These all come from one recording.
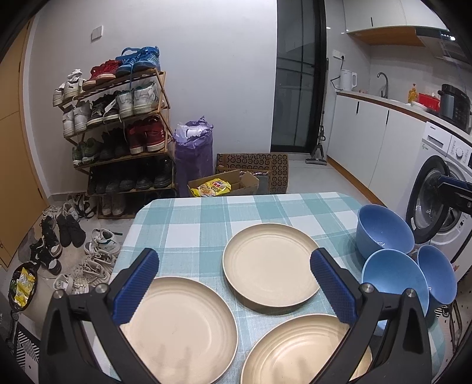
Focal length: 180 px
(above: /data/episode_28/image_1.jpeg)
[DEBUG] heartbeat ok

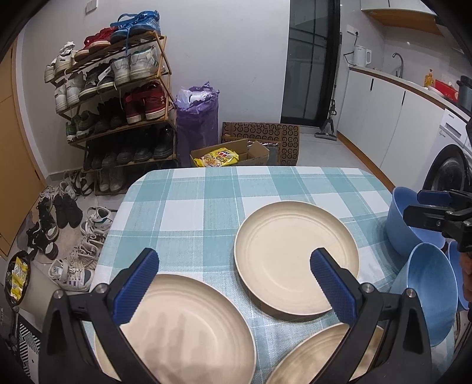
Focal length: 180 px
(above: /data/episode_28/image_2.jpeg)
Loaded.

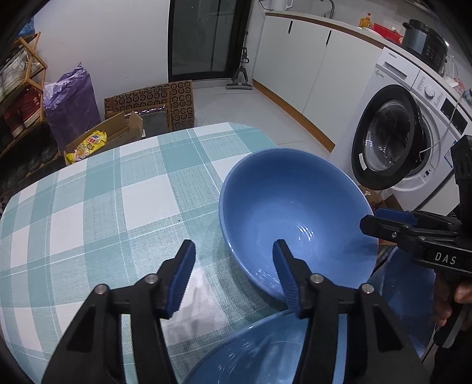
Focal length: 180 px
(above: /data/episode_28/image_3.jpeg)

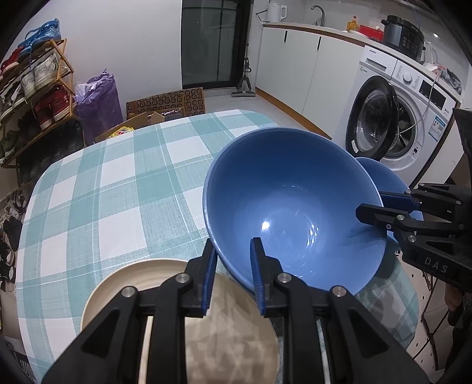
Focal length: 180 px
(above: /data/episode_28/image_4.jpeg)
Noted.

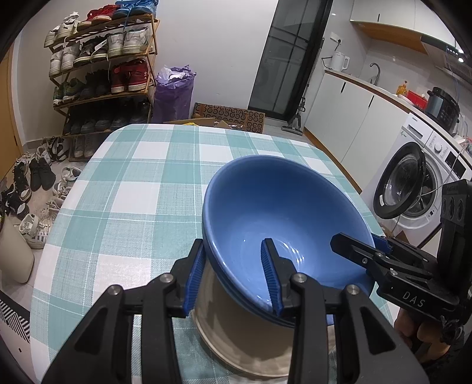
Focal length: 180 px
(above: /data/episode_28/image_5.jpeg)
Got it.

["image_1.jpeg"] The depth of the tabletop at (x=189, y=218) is 443 mm.
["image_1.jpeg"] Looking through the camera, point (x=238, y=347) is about 196 mm away.
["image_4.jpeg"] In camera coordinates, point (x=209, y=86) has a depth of 1634 mm.
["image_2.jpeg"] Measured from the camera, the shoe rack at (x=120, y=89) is 627 mm away.
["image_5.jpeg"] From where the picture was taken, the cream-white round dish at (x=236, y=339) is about 141 mm away.
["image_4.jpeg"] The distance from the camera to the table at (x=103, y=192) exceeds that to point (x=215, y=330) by 116 mm.
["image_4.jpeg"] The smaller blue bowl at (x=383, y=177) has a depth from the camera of 244 mm.
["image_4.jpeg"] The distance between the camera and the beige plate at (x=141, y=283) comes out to 162 mm.
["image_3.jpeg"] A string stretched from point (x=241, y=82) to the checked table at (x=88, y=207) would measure 1806 mm.
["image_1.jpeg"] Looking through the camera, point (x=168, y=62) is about 795 mm away.
